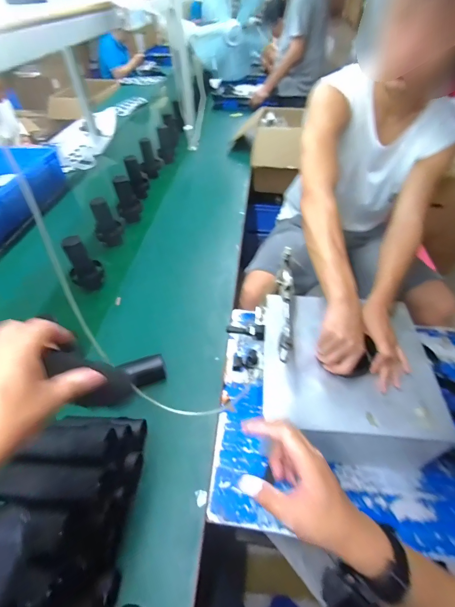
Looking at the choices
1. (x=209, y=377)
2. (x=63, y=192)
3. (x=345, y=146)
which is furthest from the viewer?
(x=63, y=192)

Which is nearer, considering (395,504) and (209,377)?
(395,504)

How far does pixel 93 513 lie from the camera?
460 mm

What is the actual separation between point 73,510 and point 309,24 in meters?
2.56

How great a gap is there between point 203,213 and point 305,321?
2.498ft

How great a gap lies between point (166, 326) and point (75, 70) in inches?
54.62

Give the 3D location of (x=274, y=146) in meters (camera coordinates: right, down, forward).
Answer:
(0.222, -0.735, 1.433)

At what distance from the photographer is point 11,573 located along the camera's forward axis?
212 millimetres

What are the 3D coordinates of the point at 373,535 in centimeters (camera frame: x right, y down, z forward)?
(15.9, 25.3, 33.3)

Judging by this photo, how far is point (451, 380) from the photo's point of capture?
2.364 feet

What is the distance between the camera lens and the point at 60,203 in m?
1.43

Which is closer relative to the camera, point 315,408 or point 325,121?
point 315,408

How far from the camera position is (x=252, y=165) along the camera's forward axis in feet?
5.15

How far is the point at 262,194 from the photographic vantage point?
1.67 metres

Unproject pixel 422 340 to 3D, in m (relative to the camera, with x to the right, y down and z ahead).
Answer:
(0.504, 0.095, 0.790)

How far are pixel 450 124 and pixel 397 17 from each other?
268 mm

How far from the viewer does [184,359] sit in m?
1.01

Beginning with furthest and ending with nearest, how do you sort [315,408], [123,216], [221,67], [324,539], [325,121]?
[221,67] → [123,216] → [325,121] → [315,408] → [324,539]

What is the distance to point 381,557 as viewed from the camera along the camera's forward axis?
32.1 centimetres

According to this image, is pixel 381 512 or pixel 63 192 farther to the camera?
pixel 63 192

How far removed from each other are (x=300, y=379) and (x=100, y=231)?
2.767 feet

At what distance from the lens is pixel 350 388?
541mm

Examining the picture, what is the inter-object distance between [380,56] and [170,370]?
96.4cm
